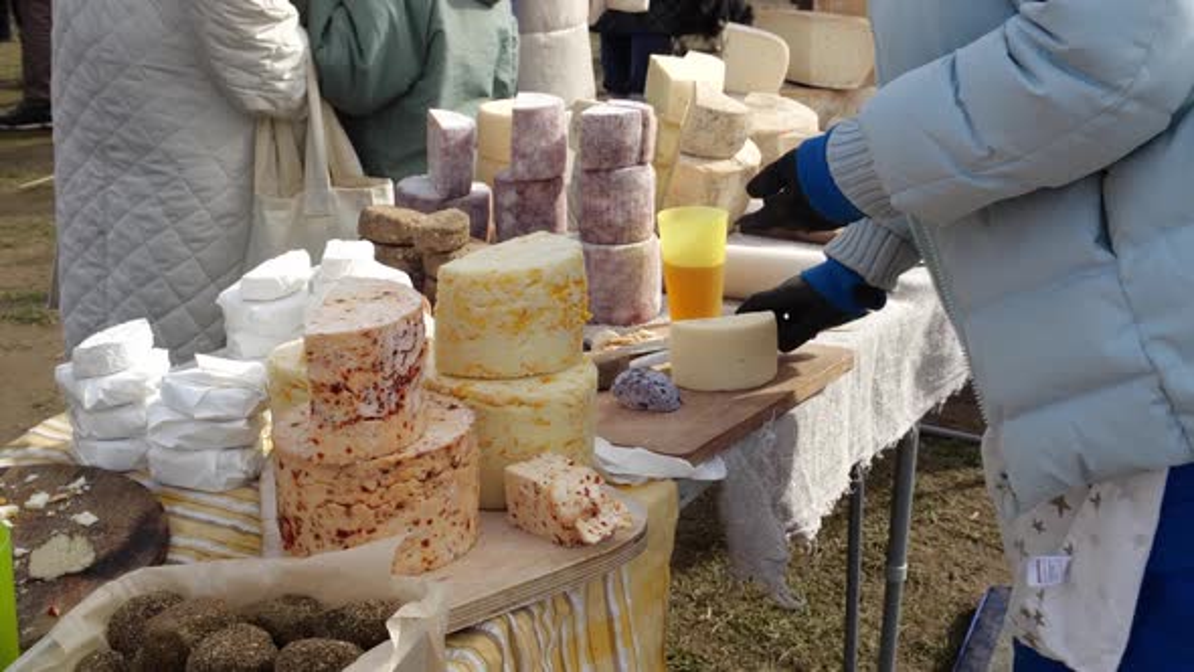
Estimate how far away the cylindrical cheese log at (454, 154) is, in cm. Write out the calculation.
Edges: (449, 110), (449, 200)
True size ~ 16.8 cm
Size in pixels = 200 - 110 = 90 px
Focal length ~ 1310 px
Distance = focal length * true size / size in pixels = 1310 * 16.8 / 90 = 244.5 cm
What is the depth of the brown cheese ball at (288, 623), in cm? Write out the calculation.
Edges: (254, 623), (320, 603)
True size ~ 6.9 cm
Size in pixels = sqrt((320 - 254)**2 + (623 - 603)**2) = 69 px
Distance = focal length * true size / size in pixels = 1310 * 6.9 / 69 = 131.0 cm
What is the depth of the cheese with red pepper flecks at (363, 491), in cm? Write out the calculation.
Edges: (274, 484), (479, 484)
True size ~ 23.7 cm
Size in pixels = 479 - 274 = 205 px
Distance = focal length * true size / size in pixels = 1310 * 23.7 / 205 = 151.4 cm
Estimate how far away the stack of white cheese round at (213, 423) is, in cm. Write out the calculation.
Edges: (207, 354), (207, 492)
True size ~ 18.4 cm
Size in pixels = 492 - 354 = 138 px
Distance = focal length * true size / size in pixels = 1310 * 18.4 / 138 = 174.7 cm
